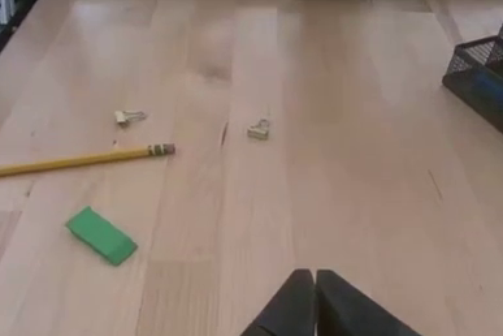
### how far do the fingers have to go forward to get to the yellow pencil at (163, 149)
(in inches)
9.4 in

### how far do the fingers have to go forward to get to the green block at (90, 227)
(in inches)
6.6 in

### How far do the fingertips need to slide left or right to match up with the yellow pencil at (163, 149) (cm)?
10.0 cm left

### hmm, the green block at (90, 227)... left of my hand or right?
Left

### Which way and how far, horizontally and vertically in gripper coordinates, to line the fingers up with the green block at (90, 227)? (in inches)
5.3 in left and 1.8 in down

